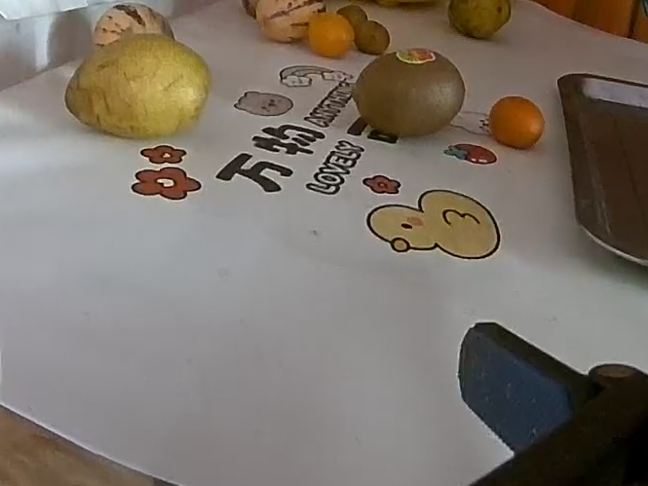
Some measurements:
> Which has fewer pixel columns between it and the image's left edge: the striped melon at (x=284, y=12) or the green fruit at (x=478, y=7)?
the striped melon
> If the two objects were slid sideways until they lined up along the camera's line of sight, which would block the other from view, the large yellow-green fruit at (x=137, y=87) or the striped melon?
the large yellow-green fruit
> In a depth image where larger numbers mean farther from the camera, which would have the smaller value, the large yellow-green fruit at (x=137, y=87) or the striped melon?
the large yellow-green fruit
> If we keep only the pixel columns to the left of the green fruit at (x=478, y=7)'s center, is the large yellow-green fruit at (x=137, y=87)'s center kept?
yes
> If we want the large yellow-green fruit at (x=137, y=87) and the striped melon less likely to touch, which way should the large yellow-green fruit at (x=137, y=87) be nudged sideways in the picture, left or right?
left
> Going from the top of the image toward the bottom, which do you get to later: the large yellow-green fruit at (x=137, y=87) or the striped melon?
the large yellow-green fruit
